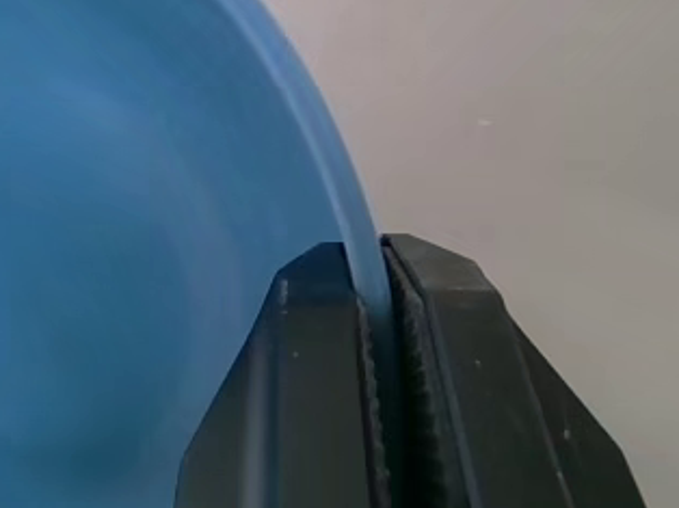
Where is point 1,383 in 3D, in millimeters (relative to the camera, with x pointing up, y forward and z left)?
(-20, 132, 53)

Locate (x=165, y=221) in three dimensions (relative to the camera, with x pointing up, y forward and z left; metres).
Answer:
(0.005, 0.120, 0.025)

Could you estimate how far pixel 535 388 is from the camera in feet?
0.227

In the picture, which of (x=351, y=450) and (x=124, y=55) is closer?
(x=351, y=450)

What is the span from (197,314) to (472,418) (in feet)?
0.208

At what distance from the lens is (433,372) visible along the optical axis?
0.230 ft

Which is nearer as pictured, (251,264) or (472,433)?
(472,433)

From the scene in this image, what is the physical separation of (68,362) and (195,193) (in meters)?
0.035

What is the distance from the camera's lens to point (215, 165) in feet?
0.374

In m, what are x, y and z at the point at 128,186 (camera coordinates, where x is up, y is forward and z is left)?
(0.010, 0.120, 0.030)

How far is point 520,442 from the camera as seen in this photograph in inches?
2.58

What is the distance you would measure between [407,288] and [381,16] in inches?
3.11

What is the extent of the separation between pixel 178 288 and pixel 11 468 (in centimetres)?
4.2

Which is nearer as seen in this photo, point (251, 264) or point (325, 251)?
point (325, 251)

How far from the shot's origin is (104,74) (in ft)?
0.376

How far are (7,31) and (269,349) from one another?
0.070m

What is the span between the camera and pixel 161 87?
0.113 metres

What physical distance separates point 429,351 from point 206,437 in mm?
19

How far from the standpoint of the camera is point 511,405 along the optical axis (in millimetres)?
68

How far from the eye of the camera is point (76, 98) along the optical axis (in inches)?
4.63

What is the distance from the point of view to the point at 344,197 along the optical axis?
89 mm
